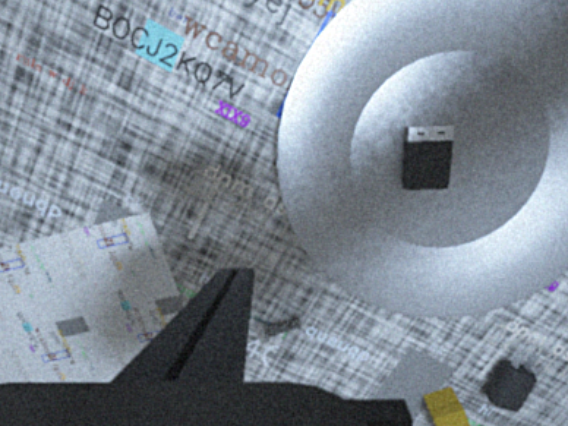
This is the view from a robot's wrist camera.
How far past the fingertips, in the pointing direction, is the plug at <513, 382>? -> 9.1 centimetres
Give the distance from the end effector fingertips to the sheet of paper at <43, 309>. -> 24.6 centimetres
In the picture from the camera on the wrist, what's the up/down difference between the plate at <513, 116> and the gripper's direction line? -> up 7.6 centimetres
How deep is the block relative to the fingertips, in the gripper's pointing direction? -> 8.7 centimetres
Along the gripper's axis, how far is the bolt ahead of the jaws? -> 9.6 centimetres
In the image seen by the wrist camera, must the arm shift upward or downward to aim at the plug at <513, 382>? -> down
